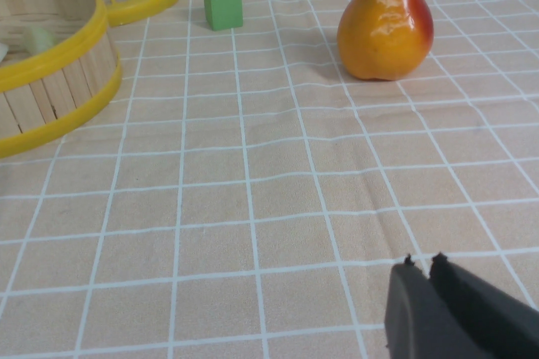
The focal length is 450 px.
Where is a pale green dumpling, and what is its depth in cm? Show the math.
Pixel: (40, 40)
Edge pixels: (24, 46), (49, 31)
Apparent span = sqrt((49 - 24)^2 + (46 - 31)^2) = 29 px
Real span: about 2.6 cm
Distance = focal length * real span / apparent span = 450 * 2.6 / 29 = 40.3 cm
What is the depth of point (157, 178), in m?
0.329
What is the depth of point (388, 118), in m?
0.365
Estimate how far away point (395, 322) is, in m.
0.095
